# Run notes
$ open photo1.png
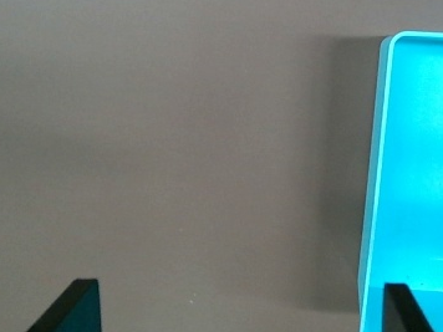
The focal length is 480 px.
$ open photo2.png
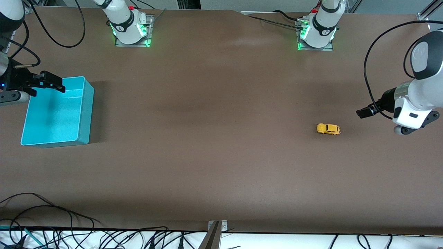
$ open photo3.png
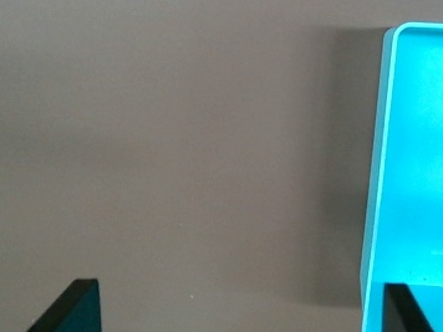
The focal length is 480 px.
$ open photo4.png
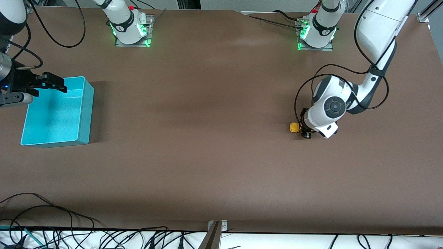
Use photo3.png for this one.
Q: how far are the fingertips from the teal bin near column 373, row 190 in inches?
around 12.6 inches

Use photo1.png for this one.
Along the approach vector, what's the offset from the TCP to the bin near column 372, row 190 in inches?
around 12.3 inches

